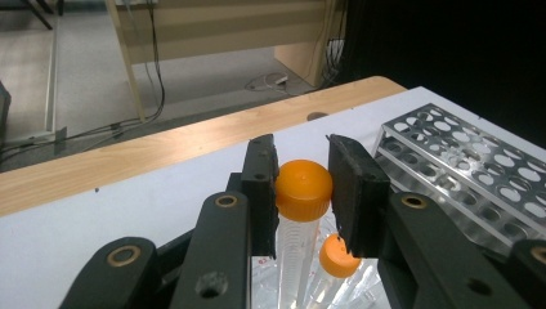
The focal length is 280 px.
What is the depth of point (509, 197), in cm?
24.9
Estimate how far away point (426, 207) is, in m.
0.069
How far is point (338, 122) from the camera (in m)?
0.452
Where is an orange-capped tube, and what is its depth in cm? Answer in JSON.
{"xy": [304, 179], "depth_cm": 9.6}
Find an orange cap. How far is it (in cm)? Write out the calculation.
Pixel: (340, 264)
Edges: (324, 243), (351, 274)
Apparent size = √((351 − 324)² + (274 − 243)²) = 41 px
Real size ≈ 2.0 cm
Depth = focal length × real size ÷ apparent size = 280 × 2.0 ÷ 41 = 13.7 cm
